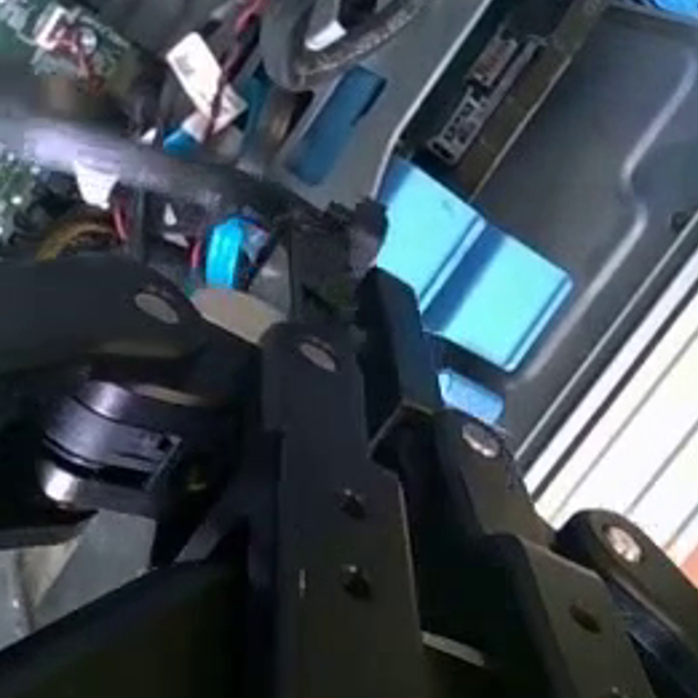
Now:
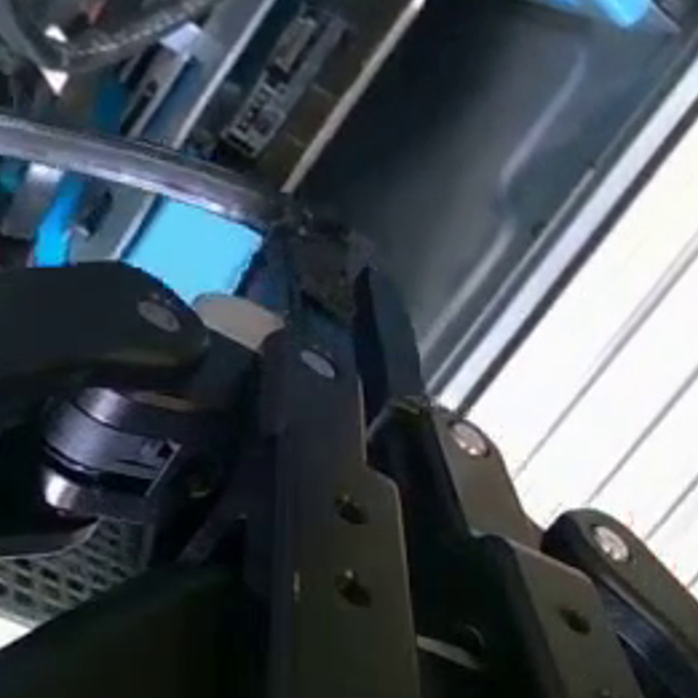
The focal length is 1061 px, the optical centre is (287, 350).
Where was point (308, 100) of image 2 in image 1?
[501, 111]
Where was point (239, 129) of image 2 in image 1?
[444, 139]
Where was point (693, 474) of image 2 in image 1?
[692, 424]
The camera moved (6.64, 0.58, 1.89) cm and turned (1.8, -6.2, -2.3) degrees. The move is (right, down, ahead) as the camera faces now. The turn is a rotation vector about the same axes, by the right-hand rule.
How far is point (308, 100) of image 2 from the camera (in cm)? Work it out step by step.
Same point in image 1: (501, 111)
Lens distortion: small
With the camera's turn undone = (501, 111) rotated by (-1.8, 6.2, 2.3) degrees = (631, 151)
Shift in x = 631 - 308 = 323 px
Pixels from centre = 631 - 287 = 344 px
Depth = (focal length * move right - pixels from centre * move ahead) / shift = (1061 * 6.64 - 344 * 1.89) / 323 = (7045.04 - 650.16) / 323 = 6394.88 / 323 = 19.8 cm
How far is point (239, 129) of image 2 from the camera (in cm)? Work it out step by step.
Same point in image 1: (444, 139)
Lens distortion: small
With the camera's turn undone = (444, 139) rotated by (-1.8, 6.2, 2.3) degrees = (570, 178)
Shift in x = 570 - 239 = 331 px
Pixels from centre = 570 - 287 = 283 px
Depth = (focal length * move right - pixels from centre * move ahead) / shift = (1061 * 6.64 - 283 * 1.89) / 331 = (7045.04 - 534.87) / 331 = 6510.17 / 331 = 19.7 cm
